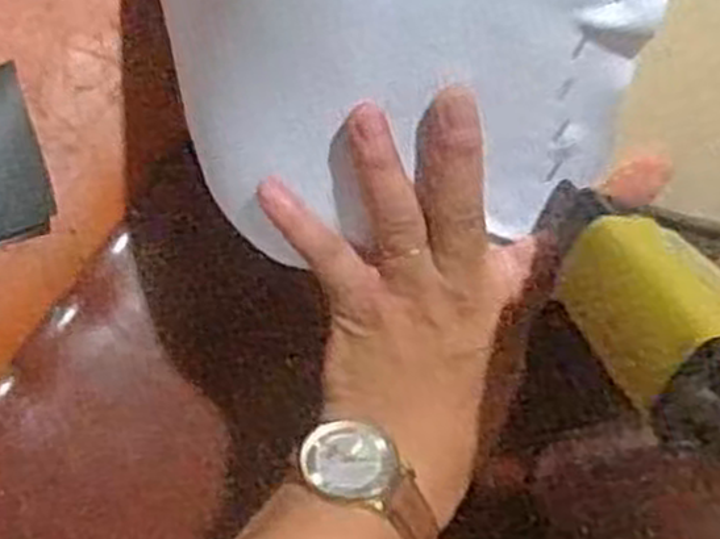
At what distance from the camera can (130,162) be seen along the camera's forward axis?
61.9cm

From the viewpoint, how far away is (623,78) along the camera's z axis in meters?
0.447

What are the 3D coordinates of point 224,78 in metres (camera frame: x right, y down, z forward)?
(-0.063, -0.089, 0.461)

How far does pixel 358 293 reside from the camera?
1.547 ft

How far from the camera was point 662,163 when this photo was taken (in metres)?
0.472

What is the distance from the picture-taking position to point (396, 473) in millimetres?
447

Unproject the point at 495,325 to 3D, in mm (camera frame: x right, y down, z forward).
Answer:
(51, 22, 474)

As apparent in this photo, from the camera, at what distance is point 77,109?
0.602m

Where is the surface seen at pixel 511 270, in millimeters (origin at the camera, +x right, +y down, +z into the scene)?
(59, -2, 479)

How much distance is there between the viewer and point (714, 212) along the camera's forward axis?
0.488 meters

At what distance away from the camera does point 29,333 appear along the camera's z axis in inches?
23.31

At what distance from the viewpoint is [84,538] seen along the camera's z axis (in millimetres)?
593
